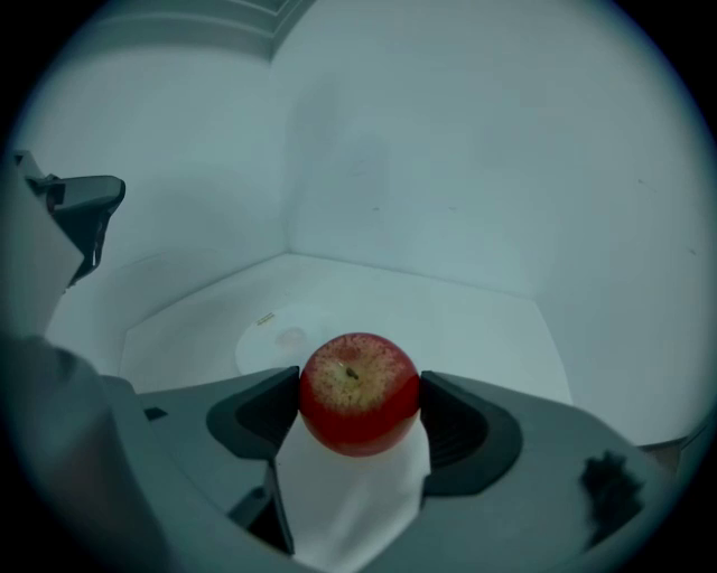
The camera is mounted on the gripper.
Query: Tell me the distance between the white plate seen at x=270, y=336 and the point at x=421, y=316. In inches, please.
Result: 9.8 in or so.
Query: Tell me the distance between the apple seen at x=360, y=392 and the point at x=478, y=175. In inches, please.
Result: 14.8 in or so.
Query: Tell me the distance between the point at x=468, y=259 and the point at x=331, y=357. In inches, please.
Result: 13.8 in or so.
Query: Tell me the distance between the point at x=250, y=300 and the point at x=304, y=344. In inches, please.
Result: 8.4 in or so.
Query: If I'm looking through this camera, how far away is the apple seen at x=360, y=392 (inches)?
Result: 2.6 in, roughly.
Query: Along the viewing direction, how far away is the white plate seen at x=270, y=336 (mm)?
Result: Around 248 mm.
